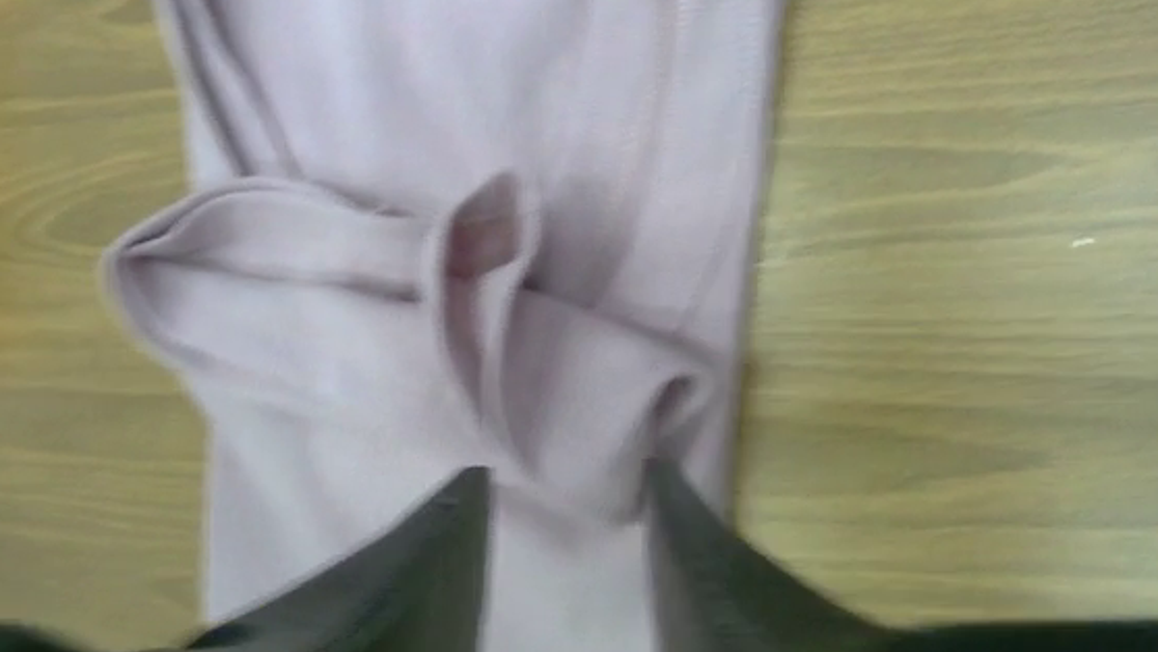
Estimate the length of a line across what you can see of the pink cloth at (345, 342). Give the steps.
Real size ~ 18.5 cm
Endpoints: (133, 334), (738, 357)
Size in the image = sqrt((738 - 133)**2 + (357 - 334)**2) = 605 px
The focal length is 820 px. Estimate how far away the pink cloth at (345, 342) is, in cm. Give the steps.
Distance from the camera = focal length * real size / size in the image = 820 * 18.5 / 605 = 25.1 cm
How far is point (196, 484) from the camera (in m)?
0.314
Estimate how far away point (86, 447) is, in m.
0.335
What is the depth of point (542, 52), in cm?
23.8
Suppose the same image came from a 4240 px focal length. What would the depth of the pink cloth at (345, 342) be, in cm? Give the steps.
Distance from the camera = focal length * real size / size in the image = 4240 * 18.5 / 605 = 129.7 cm
